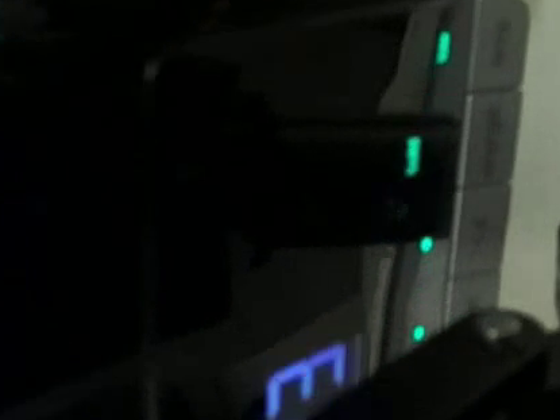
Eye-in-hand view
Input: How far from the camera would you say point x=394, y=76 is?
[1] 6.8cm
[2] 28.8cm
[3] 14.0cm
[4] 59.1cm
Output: 3
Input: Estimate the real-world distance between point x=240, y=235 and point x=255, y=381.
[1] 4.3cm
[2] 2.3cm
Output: 2
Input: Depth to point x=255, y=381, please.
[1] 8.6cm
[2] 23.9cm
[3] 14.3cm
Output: 3
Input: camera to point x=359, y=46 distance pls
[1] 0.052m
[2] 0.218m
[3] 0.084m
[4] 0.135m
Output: 4
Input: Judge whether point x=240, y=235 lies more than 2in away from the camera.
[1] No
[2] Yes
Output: 2
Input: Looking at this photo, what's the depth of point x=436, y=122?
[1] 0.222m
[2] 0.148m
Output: 2
